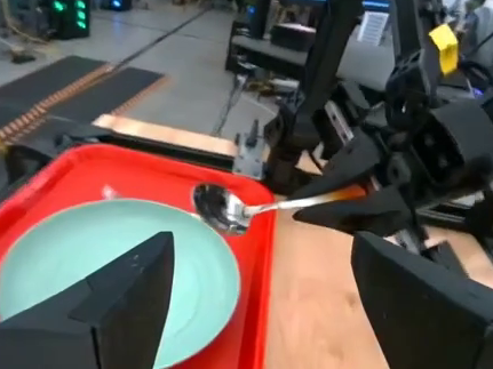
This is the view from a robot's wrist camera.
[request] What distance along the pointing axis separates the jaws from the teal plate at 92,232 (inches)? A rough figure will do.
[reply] 13in.
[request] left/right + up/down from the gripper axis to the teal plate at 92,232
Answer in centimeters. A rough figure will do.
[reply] 18cm left / 15cm down.
